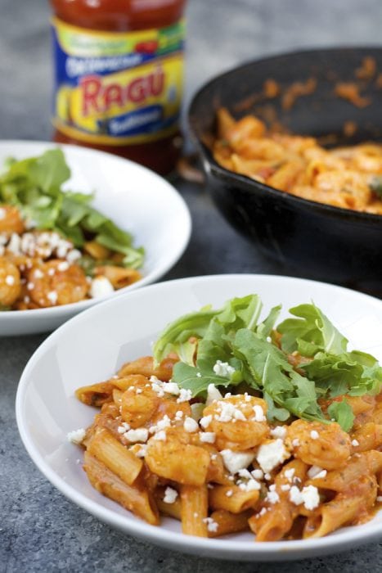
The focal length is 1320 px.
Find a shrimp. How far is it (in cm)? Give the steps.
Pixel: (56, 283)
Opposite edges: (27, 284), (87, 283)
Apparent span = √((87 - 27)² + (284 - 283)²) = 60 px
Real span ≈ 3.7 cm
Distance = focal length × real span / apparent span = 1320 × 3.7 / 60 = 81.4 cm
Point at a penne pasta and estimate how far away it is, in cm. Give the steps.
Pixel: (120, 490)
Opposite edges: (84, 462), (159, 520)
Apparent span = √((159 - 84)² + (520 - 462)²) = 95 px
Real span ≈ 4.6 cm
Distance = focal length × real span / apparent span = 1320 × 4.6 / 95 = 63.9 cm
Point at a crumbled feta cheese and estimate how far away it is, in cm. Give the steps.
Pixel: (271, 455)
Opposite edges: (259, 465), (283, 444)
Apparent span = √((283 - 259)² + (465 - 444)²) = 32 px
Real span ≈ 1.5 cm
Distance = focal length × real span / apparent span = 1320 × 1.5 / 32 = 61.9 cm
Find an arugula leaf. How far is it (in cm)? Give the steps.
Pixel: (203, 322)
Opposite edges: (154, 346), (261, 304)
Apparent span = √((261 - 154)² + (346 - 304)²) = 115 px
Real span ≈ 6.3 cm
Distance = focal length × real span / apparent span = 1320 × 6.3 / 115 = 72.3 cm
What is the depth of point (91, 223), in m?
0.869
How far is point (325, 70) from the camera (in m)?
1.093
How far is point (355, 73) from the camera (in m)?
1.093
